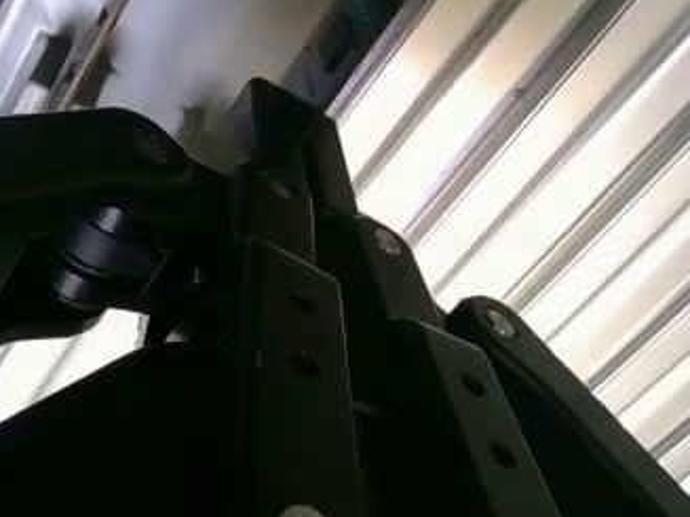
> Which lies at a shorter distance from the camera: the point at column 186, row 30 or the point at column 593, row 68?
the point at column 186, row 30
> Of the two, the point at column 323, row 505 and the point at column 496, row 401, which is closest to the camera?
the point at column 323, row 505
> Could you estimate how far the point at column 115, row 13 is from the camera? Use cm.
17.1 cm
> Distance of the point at column 152, row 193 from the lens? Use cm.
10.1 cm
> Camera-to-point at column 98, row 262 range? Use cm.
10.4 cm
